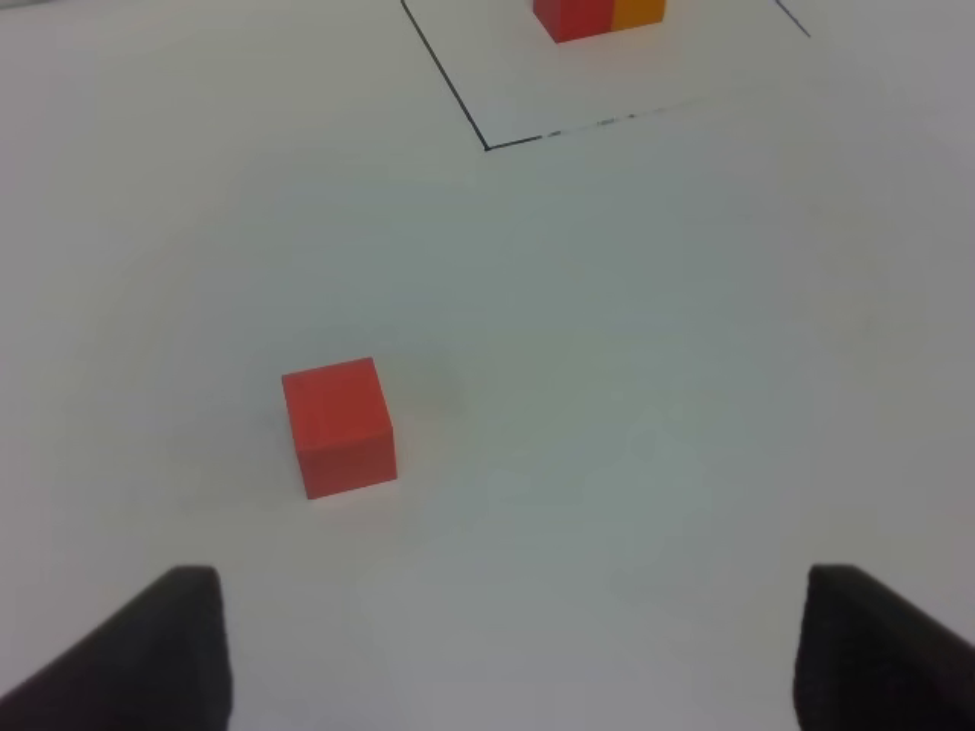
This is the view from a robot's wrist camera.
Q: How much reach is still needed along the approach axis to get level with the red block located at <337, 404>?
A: Estimated 24.8 cm.
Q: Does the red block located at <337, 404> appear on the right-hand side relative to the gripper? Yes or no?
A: No
